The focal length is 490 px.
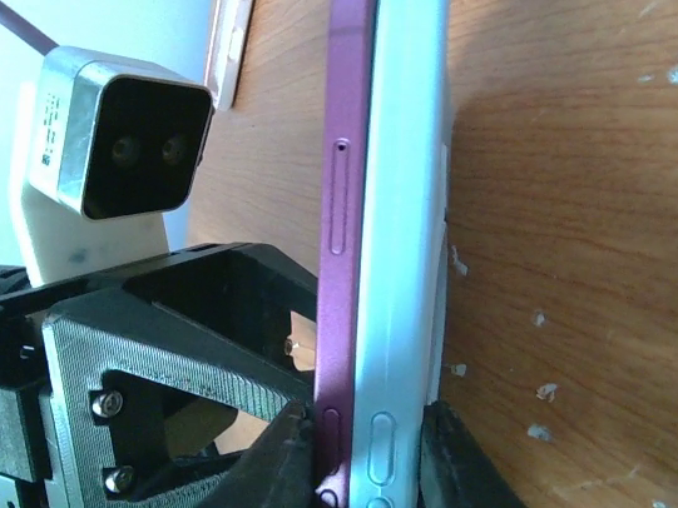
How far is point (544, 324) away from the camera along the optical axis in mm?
116

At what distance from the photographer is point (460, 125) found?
0.147 meters

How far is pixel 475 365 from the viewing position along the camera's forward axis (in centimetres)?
13.6

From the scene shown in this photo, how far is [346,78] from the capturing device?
80 millimetres

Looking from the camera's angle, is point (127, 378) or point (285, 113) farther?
point (285, 113)

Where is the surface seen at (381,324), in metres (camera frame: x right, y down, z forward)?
(0.007, 0.011, 0.078)

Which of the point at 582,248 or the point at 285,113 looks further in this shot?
the point at 285,113

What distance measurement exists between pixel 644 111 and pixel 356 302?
7.1 centimetres

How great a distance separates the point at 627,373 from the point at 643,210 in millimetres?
33

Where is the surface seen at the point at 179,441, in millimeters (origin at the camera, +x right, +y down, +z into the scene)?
(-52, 61, 162)

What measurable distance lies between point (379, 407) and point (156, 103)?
0.111 metres

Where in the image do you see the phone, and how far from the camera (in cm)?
[344,207], 8.1 cm

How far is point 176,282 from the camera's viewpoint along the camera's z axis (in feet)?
0.521

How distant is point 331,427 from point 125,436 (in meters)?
0.072

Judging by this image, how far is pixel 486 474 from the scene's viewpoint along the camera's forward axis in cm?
6.4

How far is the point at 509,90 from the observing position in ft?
0.425

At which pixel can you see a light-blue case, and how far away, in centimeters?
(406, 207), 7.7 centimeters

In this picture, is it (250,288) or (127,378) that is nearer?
(127,378)

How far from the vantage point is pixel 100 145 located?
135mm
